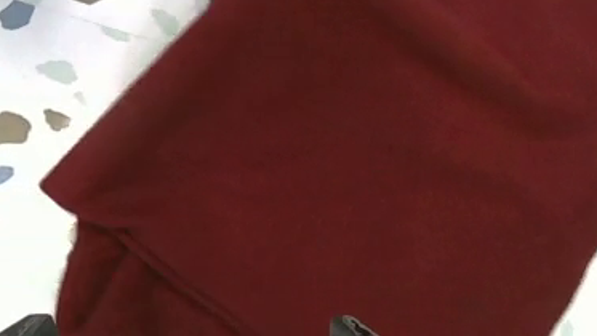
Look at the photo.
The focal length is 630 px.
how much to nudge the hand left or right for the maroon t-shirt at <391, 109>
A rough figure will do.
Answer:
About 8 centimeters to the right.
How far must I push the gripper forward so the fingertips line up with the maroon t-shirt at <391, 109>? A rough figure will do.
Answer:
13 centimeters more.
